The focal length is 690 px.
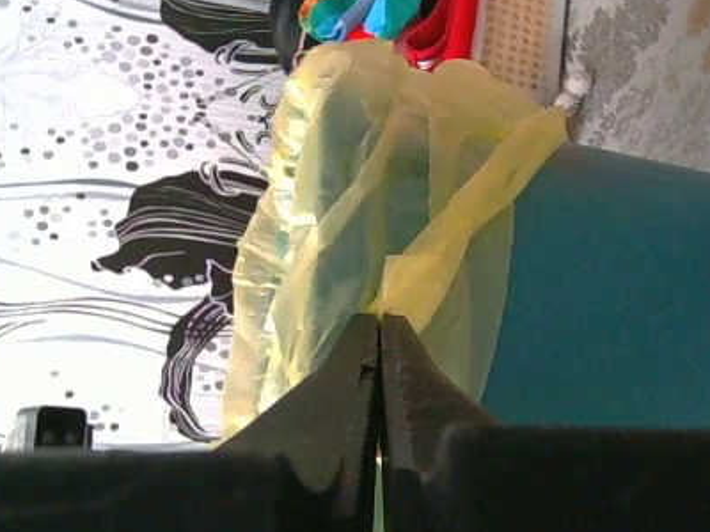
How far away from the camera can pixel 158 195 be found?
0.893m

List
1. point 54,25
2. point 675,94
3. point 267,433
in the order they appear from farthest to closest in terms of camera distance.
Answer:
point 54,25 > point 675,94 > point 267,433

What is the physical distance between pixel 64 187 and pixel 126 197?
0.247 ft

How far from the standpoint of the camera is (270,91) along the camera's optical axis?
3.126 feet

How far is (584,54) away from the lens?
2.072 ft

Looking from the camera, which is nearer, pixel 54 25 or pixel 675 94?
pixel 675 94

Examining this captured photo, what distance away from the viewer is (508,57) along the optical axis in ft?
2.068

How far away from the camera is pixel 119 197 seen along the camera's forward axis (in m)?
0.881

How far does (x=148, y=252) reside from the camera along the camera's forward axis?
878 mm

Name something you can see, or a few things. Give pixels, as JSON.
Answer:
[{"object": "bag", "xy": [341, 195]}, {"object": "bin", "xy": [694, 320]}]

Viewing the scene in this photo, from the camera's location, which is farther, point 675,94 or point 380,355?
point 675,94

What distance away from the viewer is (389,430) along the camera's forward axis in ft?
0.288

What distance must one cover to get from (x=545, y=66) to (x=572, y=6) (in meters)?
0.069

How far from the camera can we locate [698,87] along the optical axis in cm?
45.9

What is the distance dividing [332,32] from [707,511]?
0.710m

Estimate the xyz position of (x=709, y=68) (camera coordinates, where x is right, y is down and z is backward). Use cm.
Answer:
(23.8, -13.3, -44.8)

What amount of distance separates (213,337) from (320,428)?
814mm

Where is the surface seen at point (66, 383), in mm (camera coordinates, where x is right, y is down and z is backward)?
(-341, 139, -830)
